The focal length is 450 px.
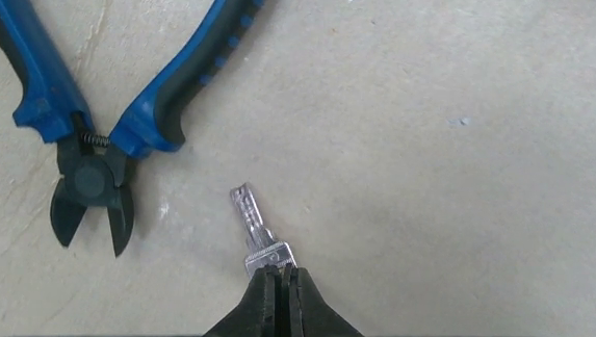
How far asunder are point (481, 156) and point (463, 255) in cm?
3.6

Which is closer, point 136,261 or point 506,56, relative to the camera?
point 506,56

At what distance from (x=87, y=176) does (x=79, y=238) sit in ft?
0.121

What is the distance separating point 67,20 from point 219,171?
77 mm

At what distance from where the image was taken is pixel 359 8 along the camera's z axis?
155 mm

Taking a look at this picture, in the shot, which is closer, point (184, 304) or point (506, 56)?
point (506, 56)

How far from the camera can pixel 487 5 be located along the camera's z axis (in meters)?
0.151

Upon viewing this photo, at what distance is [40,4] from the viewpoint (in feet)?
0.536

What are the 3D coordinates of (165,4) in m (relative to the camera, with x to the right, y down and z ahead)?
(-0.046, -0.057, 0.160)

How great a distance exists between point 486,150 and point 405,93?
35 millimetres

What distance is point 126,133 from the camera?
0.481 feet

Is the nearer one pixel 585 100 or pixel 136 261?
pixel 585 100

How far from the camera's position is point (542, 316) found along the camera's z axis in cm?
16.4

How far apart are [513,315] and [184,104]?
0.461 ft

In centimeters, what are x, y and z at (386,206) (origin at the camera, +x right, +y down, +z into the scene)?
(3.2, 1.4, 16.3)

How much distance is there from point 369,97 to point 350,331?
0.093 m

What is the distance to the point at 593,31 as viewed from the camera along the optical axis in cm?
15.0

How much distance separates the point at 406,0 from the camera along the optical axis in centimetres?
15.3

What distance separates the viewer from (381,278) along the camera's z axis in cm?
16.7

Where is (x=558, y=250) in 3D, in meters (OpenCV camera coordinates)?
(0.093, 0.029, 0.160)

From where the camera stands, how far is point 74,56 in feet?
0.541
